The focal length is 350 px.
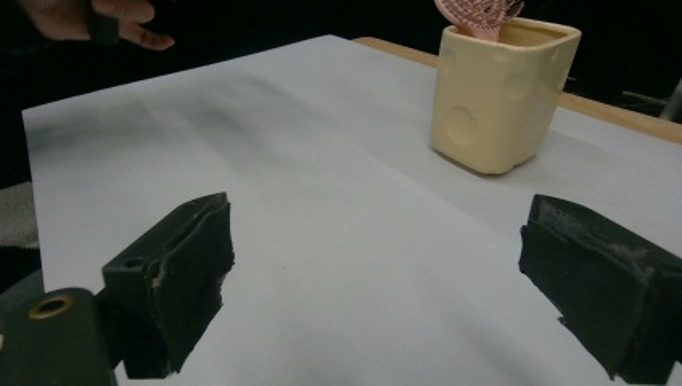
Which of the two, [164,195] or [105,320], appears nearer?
[105,320]

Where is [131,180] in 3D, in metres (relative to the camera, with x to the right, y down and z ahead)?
(-0.193, -0.011, 0.321)

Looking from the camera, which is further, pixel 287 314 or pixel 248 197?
pixel 248 197

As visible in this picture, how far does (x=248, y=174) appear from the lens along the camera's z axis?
0.320 m

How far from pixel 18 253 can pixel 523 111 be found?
1.553ft

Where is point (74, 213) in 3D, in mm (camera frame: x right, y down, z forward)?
(-221, 17, 289)

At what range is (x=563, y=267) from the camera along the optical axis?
0.079 m

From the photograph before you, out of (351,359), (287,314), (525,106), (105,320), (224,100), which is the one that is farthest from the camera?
(224,100)

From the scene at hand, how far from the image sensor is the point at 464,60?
262 mm

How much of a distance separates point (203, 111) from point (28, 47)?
166mm

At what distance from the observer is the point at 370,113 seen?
40.8cm

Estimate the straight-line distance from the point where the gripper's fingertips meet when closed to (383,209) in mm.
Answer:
164

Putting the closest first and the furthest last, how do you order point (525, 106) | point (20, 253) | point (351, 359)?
point (351, 359) → point (525, 106) → point (20, 253)

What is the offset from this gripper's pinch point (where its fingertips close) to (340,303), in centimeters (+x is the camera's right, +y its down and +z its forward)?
(-0.9, 6.0, 9.8)

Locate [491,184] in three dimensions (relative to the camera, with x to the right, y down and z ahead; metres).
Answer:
(0.127, -0.007, 0.293)

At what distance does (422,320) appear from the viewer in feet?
0.650

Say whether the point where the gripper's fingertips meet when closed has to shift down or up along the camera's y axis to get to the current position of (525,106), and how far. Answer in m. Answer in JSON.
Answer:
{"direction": "up", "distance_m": 0.070}

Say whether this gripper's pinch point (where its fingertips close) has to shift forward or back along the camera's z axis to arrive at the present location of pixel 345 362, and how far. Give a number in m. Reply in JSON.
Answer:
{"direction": "forward", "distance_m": 0.069}

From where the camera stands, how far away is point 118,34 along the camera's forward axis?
0.334m

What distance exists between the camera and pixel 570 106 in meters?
0.440

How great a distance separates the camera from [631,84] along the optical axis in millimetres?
1498

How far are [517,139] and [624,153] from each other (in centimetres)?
13.1

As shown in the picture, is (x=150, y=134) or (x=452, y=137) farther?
(x=150, y=134)

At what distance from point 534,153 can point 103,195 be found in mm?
383

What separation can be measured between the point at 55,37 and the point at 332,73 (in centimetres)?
32.0

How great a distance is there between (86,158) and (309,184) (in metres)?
0.242

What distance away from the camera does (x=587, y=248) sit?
0.072m
